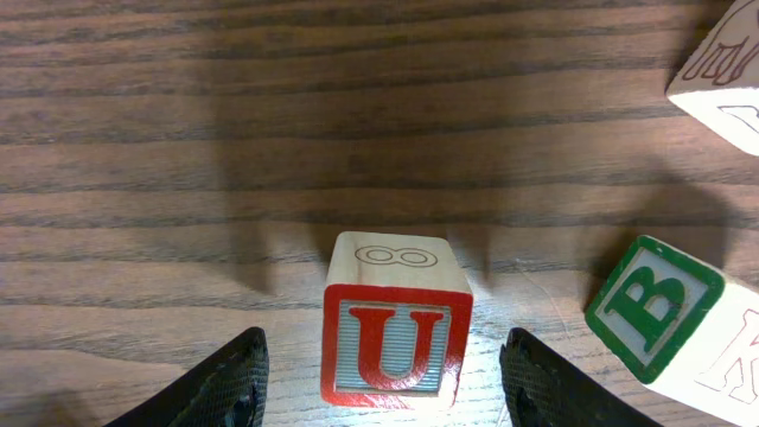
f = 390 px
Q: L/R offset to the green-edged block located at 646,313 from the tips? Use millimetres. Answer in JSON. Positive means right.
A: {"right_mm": 65}
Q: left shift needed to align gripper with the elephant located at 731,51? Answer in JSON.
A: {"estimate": false}
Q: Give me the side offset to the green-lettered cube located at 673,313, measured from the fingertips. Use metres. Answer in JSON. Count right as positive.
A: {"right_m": 0.066}
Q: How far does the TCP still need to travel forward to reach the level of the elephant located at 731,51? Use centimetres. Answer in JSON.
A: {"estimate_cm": 1.8}
